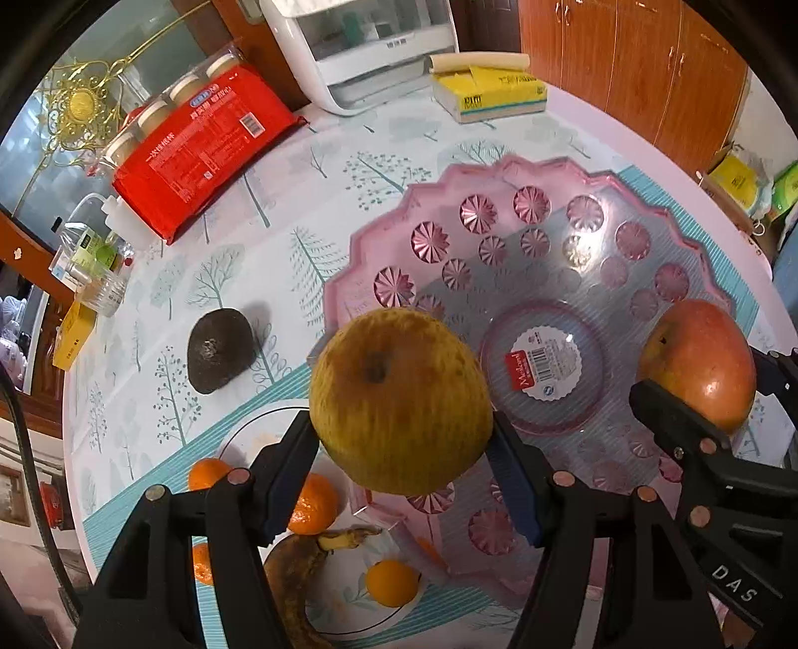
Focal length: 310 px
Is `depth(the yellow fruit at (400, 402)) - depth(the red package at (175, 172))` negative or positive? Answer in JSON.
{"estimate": "negative"}
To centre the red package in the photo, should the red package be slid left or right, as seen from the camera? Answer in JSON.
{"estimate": "right"}
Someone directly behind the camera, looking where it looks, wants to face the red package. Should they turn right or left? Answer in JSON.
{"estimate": "left"}
